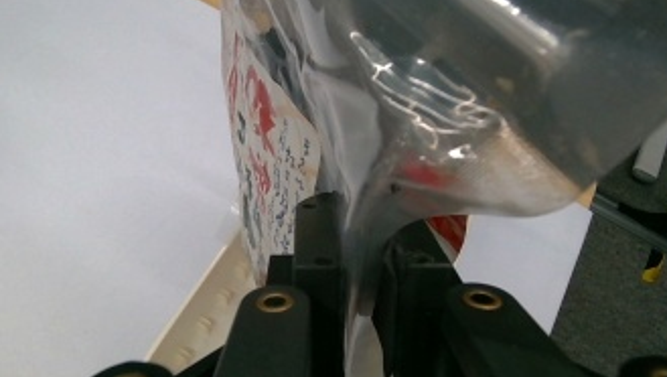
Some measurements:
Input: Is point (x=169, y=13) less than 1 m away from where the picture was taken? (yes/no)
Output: yes
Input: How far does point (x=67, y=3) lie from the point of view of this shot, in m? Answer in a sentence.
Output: Point (x=67, y=3) sits 0.503 m from the camera.
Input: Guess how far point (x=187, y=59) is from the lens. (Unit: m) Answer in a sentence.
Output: By my estimate, point (x=187, y=59) is 0.479 m from the camera.
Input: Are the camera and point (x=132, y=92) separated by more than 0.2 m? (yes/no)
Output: yes
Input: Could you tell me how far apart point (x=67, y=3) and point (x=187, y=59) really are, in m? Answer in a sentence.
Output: The vector from point (x=67, y=3) to point (x=187, y=59) has a length of 0.170 m.
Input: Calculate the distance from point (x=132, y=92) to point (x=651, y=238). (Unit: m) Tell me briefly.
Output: Straight-line distance, point (x=132, y=92) to point (x=651, y=238): 1.456 m.
